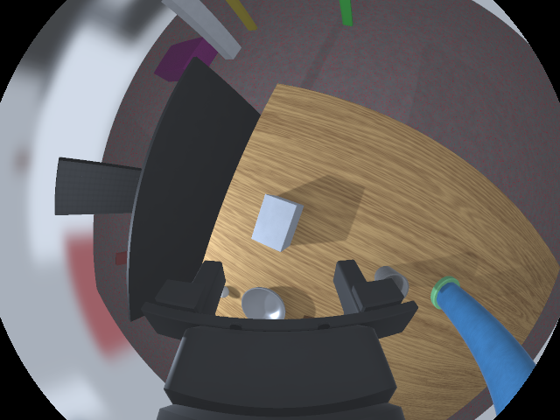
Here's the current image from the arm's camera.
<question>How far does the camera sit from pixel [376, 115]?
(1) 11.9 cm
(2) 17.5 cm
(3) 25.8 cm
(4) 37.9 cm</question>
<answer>4</answer>
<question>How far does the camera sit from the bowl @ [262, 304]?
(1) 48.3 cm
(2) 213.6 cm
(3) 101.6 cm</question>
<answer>1</answer>
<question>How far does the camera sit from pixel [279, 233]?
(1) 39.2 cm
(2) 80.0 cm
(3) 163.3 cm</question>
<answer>1</answer>
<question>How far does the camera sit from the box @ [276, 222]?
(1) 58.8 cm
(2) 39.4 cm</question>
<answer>2</answer>
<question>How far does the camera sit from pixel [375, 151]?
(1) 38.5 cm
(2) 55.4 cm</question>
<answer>1</answer>
